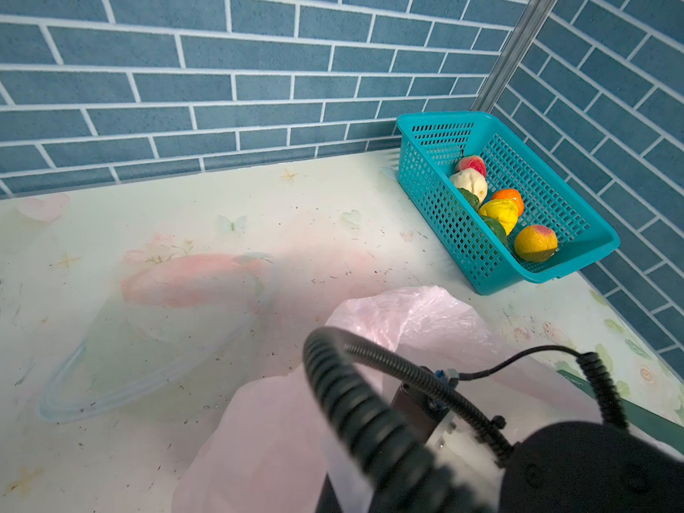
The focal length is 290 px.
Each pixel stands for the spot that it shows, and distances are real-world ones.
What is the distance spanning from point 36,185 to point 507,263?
642mm

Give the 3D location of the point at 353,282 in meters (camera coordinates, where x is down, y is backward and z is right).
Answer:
(0.038, -0.428, 0.018)

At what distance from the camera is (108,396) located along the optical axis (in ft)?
0.936

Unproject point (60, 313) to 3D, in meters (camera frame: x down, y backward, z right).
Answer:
(0.059, -0.320, -0.306)

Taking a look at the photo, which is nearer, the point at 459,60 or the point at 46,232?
the point at 46,232

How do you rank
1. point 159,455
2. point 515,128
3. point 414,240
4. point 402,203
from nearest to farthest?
point 159,455 < point 414,240 < point 402,203 < point 515,128

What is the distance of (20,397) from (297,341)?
0.862ft

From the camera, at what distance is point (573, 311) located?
497mm

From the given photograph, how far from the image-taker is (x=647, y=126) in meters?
0.488

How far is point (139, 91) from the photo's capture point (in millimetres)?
394

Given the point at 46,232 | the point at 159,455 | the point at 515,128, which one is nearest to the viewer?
the point at 159,455

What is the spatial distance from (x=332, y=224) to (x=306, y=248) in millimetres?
67

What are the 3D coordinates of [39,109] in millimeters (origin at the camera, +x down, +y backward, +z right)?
(-159, -359, -349)

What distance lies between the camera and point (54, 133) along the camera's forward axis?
14.98 inches

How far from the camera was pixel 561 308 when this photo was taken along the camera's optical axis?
0.497 meters

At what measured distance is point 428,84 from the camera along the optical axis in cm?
61.8

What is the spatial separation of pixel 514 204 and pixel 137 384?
61.8cm

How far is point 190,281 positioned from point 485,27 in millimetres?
681

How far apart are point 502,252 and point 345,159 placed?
34.9 cm

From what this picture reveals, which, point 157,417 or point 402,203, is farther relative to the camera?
point 402,203

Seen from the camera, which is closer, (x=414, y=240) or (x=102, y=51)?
(x=102, y=51)

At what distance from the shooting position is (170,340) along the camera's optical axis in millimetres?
328

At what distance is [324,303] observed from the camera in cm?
39.7
